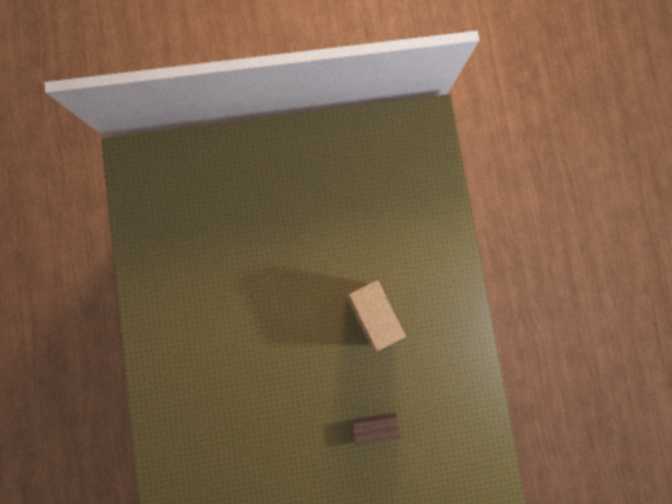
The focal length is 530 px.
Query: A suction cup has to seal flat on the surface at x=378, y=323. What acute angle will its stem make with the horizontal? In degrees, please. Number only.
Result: 90
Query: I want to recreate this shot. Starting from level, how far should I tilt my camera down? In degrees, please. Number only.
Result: 84
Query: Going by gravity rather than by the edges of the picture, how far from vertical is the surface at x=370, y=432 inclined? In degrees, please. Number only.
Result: 90
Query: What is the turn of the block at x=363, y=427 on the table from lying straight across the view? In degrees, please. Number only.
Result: 8
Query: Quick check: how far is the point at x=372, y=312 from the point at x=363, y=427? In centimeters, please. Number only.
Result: 27
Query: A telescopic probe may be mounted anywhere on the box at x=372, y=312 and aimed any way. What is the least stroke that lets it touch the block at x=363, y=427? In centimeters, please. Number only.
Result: 15
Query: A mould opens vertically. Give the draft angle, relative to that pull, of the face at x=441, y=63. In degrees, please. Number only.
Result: 0
